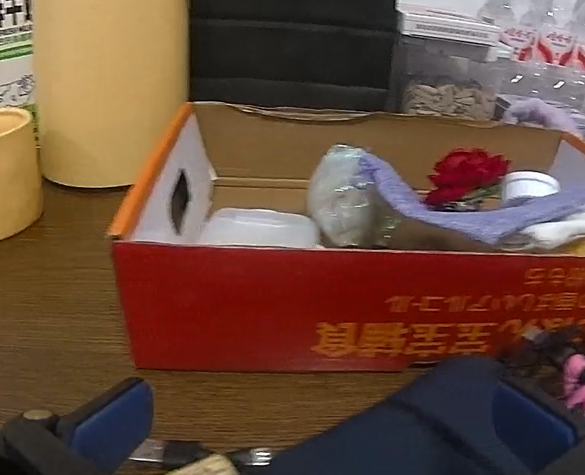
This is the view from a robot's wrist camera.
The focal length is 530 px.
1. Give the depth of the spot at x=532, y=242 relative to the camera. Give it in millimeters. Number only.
234
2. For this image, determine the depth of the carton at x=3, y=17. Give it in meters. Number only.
0.439
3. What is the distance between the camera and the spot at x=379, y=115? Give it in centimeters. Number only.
41.7
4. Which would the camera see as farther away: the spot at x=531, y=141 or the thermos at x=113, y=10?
spot at x=531, y=141
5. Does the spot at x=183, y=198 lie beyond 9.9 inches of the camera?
Yes
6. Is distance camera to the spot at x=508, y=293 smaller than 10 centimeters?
No
